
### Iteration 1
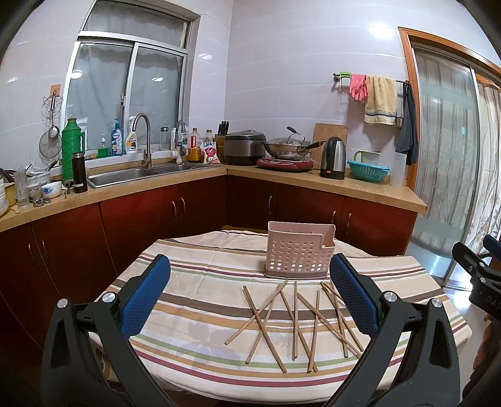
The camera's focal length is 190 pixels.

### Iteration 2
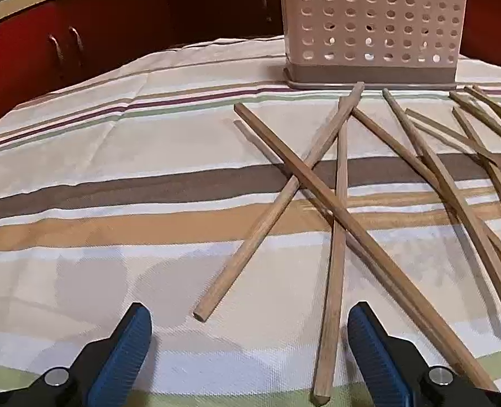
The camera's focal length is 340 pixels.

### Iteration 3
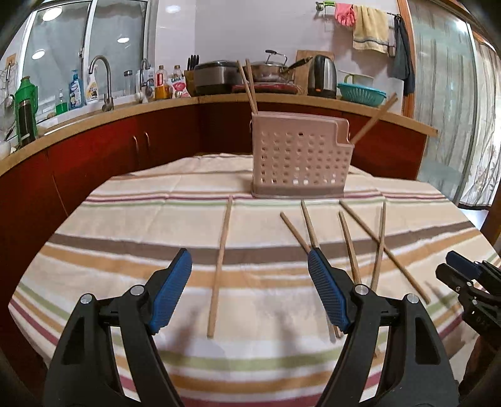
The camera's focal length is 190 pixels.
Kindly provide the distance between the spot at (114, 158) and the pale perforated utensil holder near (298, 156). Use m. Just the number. 0.671
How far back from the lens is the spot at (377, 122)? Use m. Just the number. 0.575
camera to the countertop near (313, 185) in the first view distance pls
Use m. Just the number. 0.899
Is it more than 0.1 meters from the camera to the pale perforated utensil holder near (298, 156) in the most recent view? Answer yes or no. yes
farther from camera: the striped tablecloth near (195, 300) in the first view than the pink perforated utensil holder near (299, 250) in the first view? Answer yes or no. no
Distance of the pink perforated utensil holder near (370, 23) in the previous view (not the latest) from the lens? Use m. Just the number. 0.263
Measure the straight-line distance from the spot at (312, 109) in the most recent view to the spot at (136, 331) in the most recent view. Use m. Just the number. 0.807
